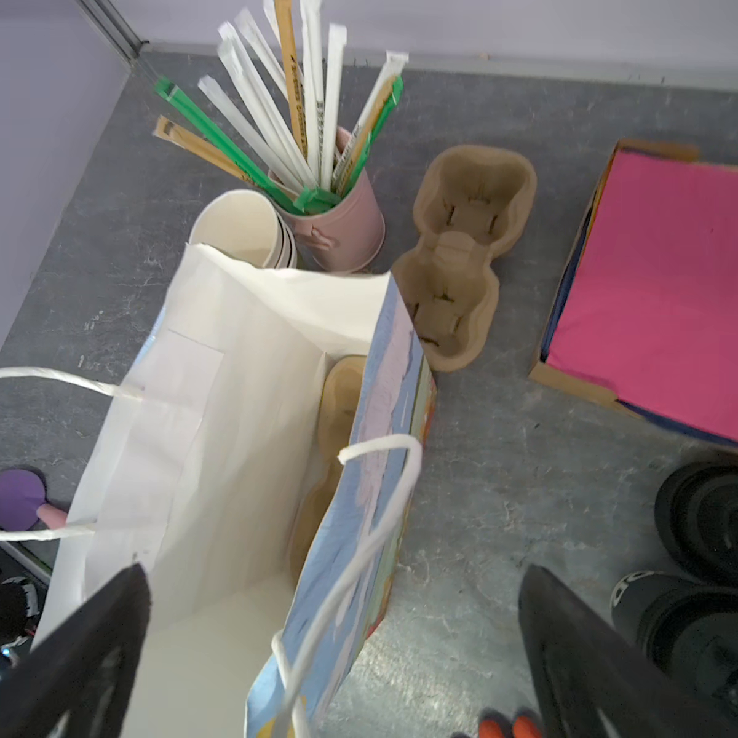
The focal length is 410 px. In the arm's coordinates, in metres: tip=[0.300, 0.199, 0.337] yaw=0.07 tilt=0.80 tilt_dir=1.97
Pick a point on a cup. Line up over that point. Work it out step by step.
Cup: pixel (732, 665)
Going straight down, the gripper lands at: (434, 508)
Error right in the image ~ 0.159 m
Error up in the image ~ -0.065 m
Image right, in the arm's axes = (cos(yaw), sin(yaw)) = (cos(0.07), sin(0.07)) = (0.998, 0.070)
Image up, in the arm's axes = (-sin(yaw), cos(yaw)) = (-0.070, 0.998)
Move = error right * image right + error up * image up = 0.159 * (0.998, 0.070) + (-0.065) * (-0.070, 0.998) = (0.163, -0.054) m
New position = tip + move = (0.300, 0.199) + (0.163, -0.054) = (0.463, 0.145) m
Length of the move = sqrt(0.163**2 + (-0.054)**2) = 0.172 m
Lined up before moving (within 0.02 m)? 0.172 >= 0.02, so no
